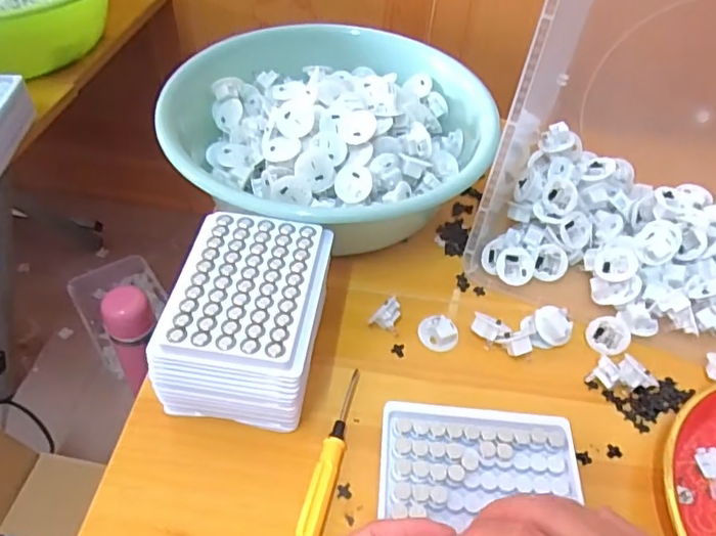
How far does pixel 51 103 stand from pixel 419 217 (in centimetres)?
42.1

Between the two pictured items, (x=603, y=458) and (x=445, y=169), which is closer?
(x=603, y=458)

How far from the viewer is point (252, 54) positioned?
1.765 ft

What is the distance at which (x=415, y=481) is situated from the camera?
1.220 ft

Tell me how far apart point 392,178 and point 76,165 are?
0.688 meters

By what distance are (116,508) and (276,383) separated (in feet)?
0.426

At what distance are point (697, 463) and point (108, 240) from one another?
0.986m

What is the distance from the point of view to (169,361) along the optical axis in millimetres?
358

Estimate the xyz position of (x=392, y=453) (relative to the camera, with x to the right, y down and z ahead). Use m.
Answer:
(0.023, 0.124, 0.387)

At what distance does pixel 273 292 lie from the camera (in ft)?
1.251

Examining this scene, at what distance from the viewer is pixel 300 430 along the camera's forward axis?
16.21 inches

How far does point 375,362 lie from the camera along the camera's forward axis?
455mm

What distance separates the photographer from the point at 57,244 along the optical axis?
103.3 centimetres

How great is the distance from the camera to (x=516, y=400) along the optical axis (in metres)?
0.448

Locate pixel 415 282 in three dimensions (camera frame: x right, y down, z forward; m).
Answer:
(0.051, 0.013, 0.510)

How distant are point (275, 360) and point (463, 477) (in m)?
0.145

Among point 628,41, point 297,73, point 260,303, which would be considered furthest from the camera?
point 297,73

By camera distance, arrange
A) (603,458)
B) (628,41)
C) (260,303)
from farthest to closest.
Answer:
1. (628,41)
2. (603,458)
3. (260,303)

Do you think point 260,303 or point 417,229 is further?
point 417,229

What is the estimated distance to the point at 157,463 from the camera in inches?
15.26

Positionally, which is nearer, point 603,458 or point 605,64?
point 603,458

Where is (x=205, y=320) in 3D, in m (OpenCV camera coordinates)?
(-0.096, 0.033, 0.363)

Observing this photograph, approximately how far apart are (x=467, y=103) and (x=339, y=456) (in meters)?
0.336
